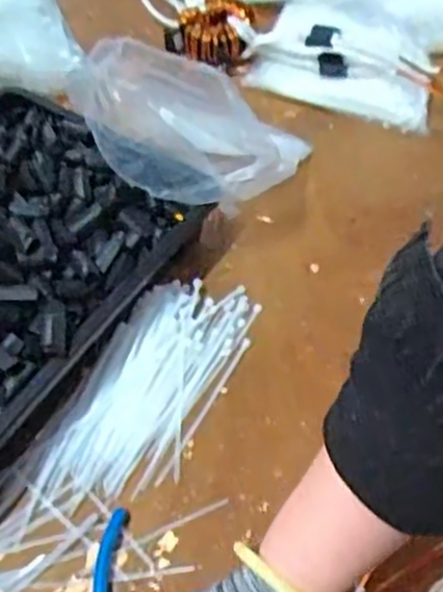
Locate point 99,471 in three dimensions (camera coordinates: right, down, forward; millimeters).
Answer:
(-88, 127, 523)

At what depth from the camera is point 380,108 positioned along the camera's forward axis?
0.798 metres

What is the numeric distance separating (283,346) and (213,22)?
0.417 m

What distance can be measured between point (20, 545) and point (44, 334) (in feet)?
0.468

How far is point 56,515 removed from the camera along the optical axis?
1.652 feet

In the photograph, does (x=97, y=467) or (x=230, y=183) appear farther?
(x=230, y=183)

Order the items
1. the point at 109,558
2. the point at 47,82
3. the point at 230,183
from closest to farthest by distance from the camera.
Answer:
1. the point at 109,558
2. the point at 230,183
3. the point at 47,82

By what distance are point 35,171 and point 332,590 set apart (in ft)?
1.314

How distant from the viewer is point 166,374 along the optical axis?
575 mm

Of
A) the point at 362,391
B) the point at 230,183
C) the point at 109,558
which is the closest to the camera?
the point at 362,391

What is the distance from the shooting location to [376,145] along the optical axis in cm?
78.3

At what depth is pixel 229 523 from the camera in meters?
0.515

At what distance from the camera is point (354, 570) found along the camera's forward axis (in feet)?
1.146

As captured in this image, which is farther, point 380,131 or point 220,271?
point 380,131

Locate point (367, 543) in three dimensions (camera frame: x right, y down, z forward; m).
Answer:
(0.071, 0.120, 0.347)

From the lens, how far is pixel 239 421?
566 mm

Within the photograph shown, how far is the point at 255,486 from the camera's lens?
533mm

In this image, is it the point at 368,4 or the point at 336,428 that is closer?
the point at 336,428

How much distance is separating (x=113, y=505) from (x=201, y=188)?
0.259m

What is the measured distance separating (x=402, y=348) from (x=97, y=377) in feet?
0.968

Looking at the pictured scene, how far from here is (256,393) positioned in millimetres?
581

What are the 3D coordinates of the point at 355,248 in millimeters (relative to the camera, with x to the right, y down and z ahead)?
(128, -45, 690)

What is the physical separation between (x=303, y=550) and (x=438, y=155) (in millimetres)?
543
